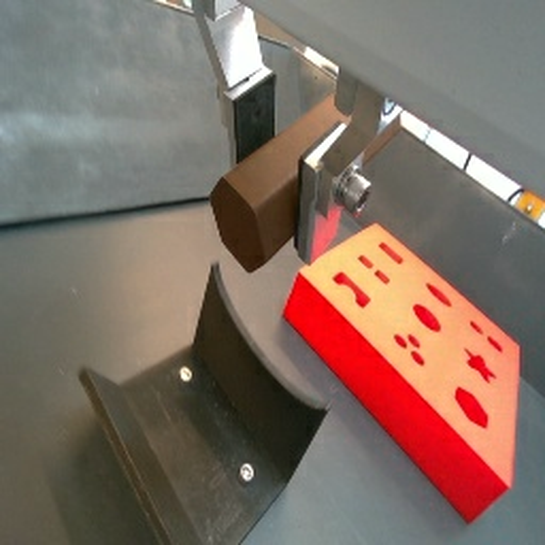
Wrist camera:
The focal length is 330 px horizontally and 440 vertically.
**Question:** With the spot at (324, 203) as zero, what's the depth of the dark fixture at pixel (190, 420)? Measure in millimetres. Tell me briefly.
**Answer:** The dark fixture at pixel (190, 420) is farther by 135 mm.

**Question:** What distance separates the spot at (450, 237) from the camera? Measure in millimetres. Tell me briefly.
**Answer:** Approximately 536 mm.

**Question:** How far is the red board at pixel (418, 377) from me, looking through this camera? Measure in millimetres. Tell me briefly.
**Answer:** Roughly 311 mm.

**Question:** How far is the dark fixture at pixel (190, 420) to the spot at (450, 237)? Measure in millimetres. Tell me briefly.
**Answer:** Straight line: 474 mm.

